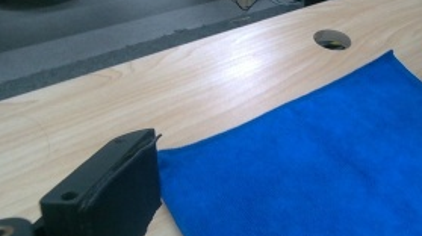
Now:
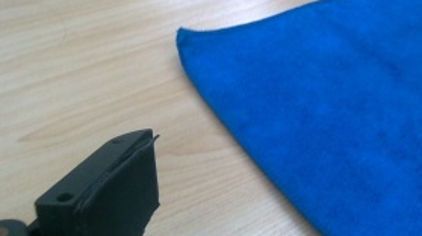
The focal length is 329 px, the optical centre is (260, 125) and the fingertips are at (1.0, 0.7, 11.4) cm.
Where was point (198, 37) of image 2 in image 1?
[176, 154]
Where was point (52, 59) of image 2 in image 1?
[34, 184]
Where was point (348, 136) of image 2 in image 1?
out of view
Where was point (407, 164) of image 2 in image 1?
out of view
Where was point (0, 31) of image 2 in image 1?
out of view
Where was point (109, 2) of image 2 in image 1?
[94, 110]
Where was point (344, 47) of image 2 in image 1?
[318, 153]
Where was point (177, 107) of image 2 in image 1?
out of view
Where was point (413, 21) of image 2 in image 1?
[388, 117]
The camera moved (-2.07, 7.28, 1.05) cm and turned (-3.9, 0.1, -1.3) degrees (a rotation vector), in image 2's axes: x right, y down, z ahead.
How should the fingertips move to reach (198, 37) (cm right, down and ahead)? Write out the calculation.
In image 1: (176, 154)
Lens distortion: small
Corrected for the turn = (176, 154) rotated by (3.9, -0.1, 1.3) degrees = (175, 130)
Shift in y = 130 - 37 = 93 px
Pixels from centre = 130 - 125 = 5 px
Depth = (focal length * move down - pixels from centre * move ahead) / shift = (329 * 7.28 - 5 * 1.05) / 93 = (2395.12 - 5.25) / 93 = 2389.87 / 93 = 25.7 cm
Right of the camera = (x - centre x) * depth / focal length = (198 - 260) * 25.7 / 329 = -4.8 cm
Down from the camera = (y - centre y) * depth / focal length = (37 - 125) * 25.7 / 329 = -6.9 cm
Offset = (right, down, depth) - fingertips = (-4.8, -6.9, 25.7) - (1.0, 0.7, 11.4) = (-5.8, -7.6, 14.3) cm
Would closing now pinch that exact spot? no
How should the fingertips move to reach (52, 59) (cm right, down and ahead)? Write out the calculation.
In image 1: (34, 184)
Lens distortion: small
Corrected for the turn = (34, 184) rotated by (3.9, -0.1, 1.3) degrees = (34, 156)
Shift in y = 156 - 59 = 97 px
Pixels from centre = 156 - 125 = 31 px
Depth = (focal length * move down - pixels from centre * move ahead) / shift = (329 * 7.28 - 31 * 1.05) / 97 = (2395.12 - 32.55) / 97 = 2362.57 / 97 = 24.4 cm
Right of the camera: about -15.6 cm
Down from the camera: about -4.9 cm
Offset = (right, down, depth) - fingertips = (-15.6, -4.9, 24.4) - (1.0, 0.7, 11.4) = (-16.6, -5.6, 13.0) cm
Would closing now pinch that exact spot? no
